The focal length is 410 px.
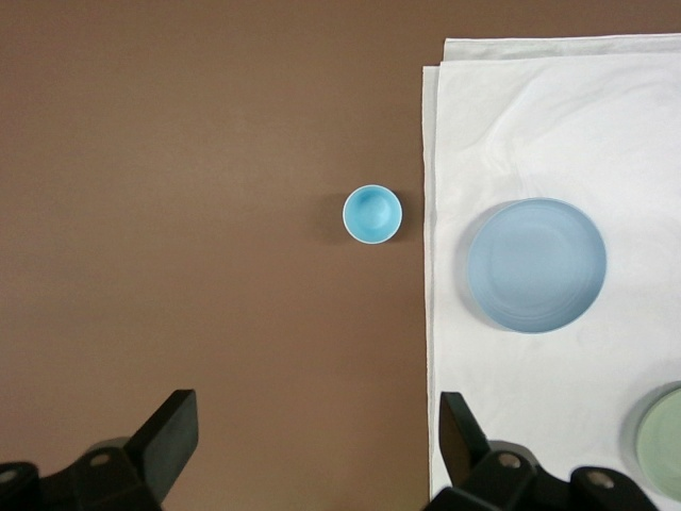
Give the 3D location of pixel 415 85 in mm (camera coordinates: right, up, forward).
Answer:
(102, 249, 587)

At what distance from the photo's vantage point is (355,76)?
0.590 meters

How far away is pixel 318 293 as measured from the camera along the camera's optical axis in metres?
0.635

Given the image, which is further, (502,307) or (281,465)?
(281,465)

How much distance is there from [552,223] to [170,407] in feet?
1.947

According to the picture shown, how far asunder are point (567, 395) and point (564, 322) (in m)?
0.119

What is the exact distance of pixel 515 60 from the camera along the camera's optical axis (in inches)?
22.59

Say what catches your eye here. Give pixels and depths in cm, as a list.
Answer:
- blue plate [538,265]: 60.4 cm

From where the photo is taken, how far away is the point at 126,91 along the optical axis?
61.3 centimetres

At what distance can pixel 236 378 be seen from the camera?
66.0cm

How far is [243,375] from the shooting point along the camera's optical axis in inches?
25.94

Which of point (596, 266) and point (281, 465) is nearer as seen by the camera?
point (596, 266)

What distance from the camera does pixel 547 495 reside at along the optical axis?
9.9cm

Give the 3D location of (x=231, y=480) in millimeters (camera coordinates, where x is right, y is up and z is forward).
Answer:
(-188, -369, 685)

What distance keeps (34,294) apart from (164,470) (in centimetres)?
70.3

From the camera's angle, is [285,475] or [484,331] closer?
[484,331]

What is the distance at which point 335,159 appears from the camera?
60.8 centimetres

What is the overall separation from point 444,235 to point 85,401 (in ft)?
2.119
